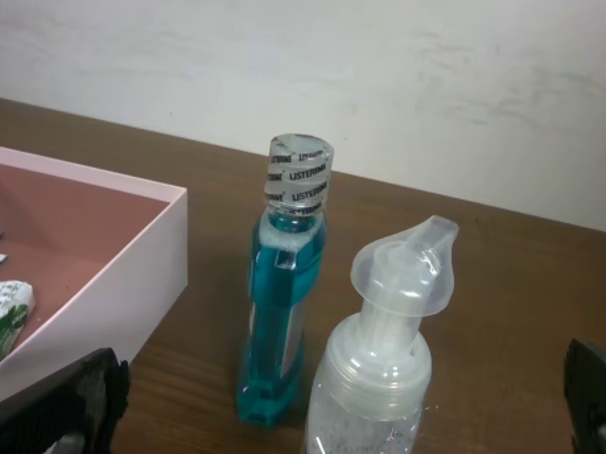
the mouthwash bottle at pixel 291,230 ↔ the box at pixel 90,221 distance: 22.2 cm
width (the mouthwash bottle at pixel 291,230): 3.3 cm
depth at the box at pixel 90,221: 34.9 cm
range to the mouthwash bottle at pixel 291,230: 21.2 cm
